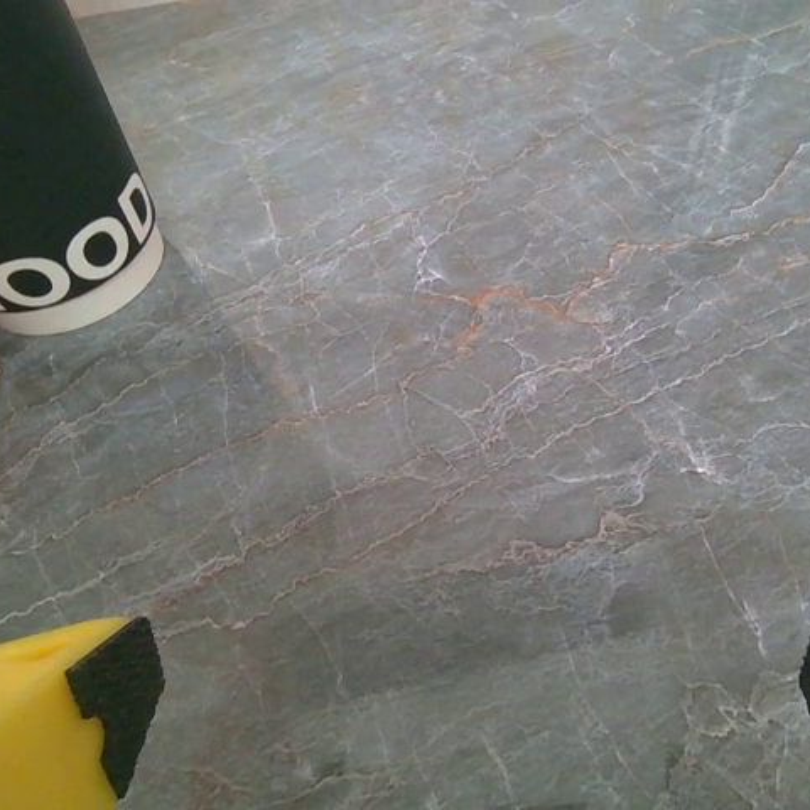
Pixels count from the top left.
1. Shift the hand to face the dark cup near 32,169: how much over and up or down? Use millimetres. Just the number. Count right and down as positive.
-113, -53
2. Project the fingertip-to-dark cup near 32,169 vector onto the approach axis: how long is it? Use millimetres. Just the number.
105
